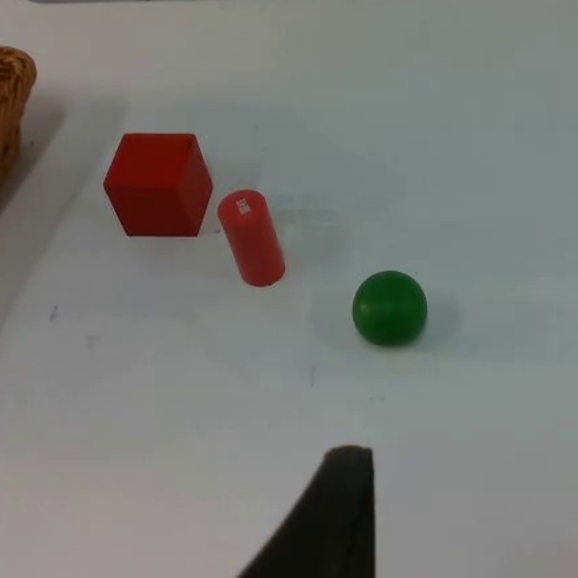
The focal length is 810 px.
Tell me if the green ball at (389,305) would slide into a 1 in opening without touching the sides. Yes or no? no
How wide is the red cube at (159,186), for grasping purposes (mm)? 73 mm
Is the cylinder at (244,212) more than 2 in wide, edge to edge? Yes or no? no
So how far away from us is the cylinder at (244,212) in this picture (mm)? 469 mm
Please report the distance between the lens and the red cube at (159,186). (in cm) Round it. 50 cm
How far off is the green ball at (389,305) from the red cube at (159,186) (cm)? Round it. 17 cm
